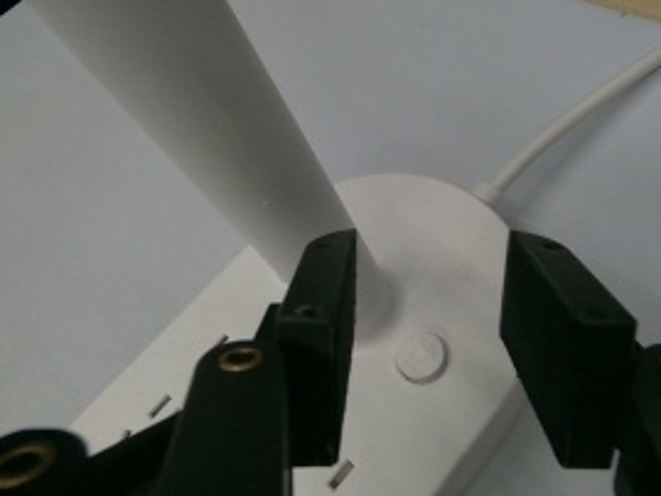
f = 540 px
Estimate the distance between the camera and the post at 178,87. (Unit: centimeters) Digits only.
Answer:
7.9
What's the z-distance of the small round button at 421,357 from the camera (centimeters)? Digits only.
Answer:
14.4
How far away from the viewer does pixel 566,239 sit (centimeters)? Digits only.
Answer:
17.9
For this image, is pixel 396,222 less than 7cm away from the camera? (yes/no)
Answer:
No.
